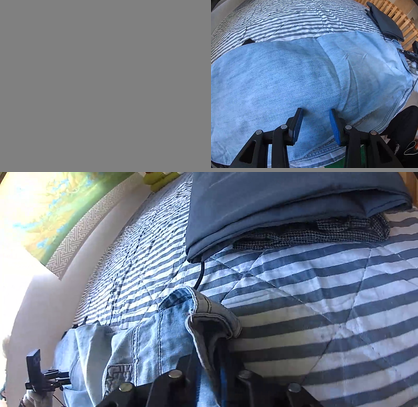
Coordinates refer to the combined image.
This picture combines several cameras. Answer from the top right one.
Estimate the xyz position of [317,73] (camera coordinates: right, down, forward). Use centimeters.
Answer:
(0.5, -1.9, 15.4)

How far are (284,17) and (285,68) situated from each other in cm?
21.9

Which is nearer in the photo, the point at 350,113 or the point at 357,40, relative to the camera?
the point at 350,113

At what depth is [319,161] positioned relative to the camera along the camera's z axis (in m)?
0.121

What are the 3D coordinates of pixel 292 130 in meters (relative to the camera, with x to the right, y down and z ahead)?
(-0.020, 0.044, 0.072)

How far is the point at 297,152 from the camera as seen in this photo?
11.8cm

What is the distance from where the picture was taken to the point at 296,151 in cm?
11.8

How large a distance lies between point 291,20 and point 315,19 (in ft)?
0.265

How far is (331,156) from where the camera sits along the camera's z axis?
12.6 cm

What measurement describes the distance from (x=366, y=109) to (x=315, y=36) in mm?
215

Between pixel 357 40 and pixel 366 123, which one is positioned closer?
pixel 366 123

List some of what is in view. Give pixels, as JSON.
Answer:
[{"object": "wooden slatted headboard", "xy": [400, 15]}, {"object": "striped bed", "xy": [301, 12]}]

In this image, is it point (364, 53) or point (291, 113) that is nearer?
point (291, 113)

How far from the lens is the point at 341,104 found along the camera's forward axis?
148mm

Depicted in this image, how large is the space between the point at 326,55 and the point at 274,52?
0.110 meters

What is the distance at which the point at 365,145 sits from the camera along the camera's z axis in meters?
0.057

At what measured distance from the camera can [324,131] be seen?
0.134m

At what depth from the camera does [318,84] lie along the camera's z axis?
14.6 cm
